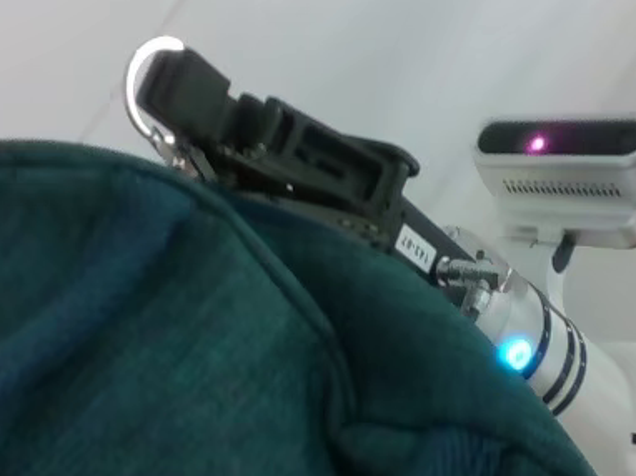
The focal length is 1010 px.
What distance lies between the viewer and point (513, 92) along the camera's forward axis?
1.291 m

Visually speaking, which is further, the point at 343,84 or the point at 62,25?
the point at 343,84

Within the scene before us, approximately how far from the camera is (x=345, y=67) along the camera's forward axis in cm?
91.0

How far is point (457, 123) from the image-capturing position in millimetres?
1202

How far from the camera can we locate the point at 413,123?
1.104 m

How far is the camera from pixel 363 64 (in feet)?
3.064

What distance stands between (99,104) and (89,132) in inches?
0.81

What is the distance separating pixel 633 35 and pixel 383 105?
70.8 centimetres

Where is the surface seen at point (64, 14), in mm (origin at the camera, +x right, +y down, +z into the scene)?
(-147, -129, 609)

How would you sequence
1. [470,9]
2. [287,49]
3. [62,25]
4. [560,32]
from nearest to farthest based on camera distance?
[62,25] < [287,49] < [470,9] < [560,32]

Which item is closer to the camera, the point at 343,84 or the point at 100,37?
the point at 100,37

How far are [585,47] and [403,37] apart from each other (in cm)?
53.7

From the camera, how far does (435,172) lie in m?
1.242

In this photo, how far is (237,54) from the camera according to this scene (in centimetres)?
76.8

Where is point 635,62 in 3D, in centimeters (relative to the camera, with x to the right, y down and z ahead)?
(50.7, -28.0, 162.5)

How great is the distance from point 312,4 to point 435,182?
1.621ft

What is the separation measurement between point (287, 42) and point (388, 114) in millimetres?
248

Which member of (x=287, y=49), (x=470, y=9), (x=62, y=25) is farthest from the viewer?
(x=470, y=9)

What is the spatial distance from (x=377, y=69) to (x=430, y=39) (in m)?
0.086

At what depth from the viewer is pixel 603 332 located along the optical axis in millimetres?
1602

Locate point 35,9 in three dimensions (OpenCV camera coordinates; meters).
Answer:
(-0.158, -0.128, 0.589)

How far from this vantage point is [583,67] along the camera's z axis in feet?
4.778
